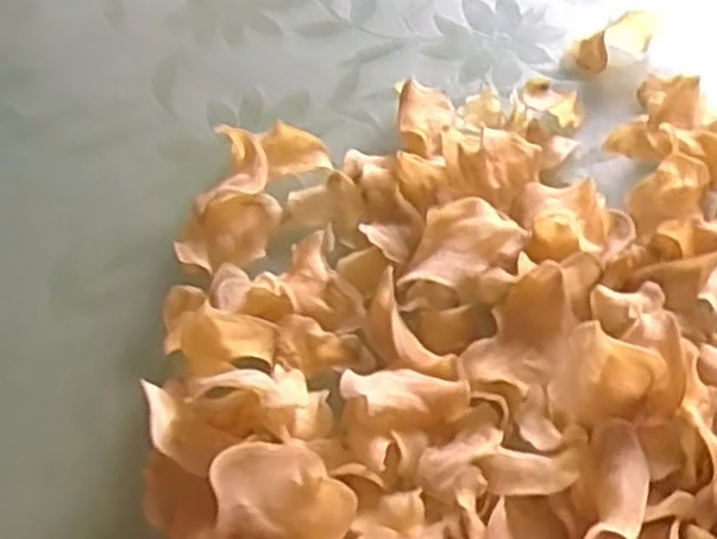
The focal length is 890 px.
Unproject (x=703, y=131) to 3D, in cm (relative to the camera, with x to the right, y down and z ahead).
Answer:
(16.8, -6.7, 41.5)

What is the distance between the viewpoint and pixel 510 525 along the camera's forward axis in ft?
1.047

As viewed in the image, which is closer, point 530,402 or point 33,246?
point 530,402

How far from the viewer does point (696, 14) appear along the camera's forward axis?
0.507m

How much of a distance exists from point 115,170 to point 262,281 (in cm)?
13.1

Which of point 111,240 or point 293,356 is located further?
point 111,240

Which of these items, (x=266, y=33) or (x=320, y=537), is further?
(x=266, y=33)

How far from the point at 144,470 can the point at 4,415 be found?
0.231 ft

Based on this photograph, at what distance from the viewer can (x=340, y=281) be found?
39.2cm

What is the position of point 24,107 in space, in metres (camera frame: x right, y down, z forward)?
(-0.183, -0.090, 0.503)

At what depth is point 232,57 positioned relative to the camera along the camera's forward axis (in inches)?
20.29

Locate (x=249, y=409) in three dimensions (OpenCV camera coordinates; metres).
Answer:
(-0.041, 0.053, 0.350)

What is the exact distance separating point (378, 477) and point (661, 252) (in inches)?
6.17

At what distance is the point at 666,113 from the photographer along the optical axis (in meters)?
0.425

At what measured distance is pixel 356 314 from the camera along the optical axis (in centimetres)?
38.9

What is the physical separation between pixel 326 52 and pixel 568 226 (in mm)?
199

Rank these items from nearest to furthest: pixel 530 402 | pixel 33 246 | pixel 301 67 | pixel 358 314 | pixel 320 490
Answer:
pixel 320 490 < pixel 530 402 < pixel 358 314 < pixel 33 246 < pixel 301 67

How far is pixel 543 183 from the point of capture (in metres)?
0.422

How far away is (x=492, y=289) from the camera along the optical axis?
37.6cm

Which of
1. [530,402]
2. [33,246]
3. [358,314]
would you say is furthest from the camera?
[33,246]

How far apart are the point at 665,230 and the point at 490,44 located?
6.91 inches

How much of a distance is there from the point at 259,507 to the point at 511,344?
0.117 meters

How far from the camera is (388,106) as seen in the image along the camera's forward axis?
1.562 ft
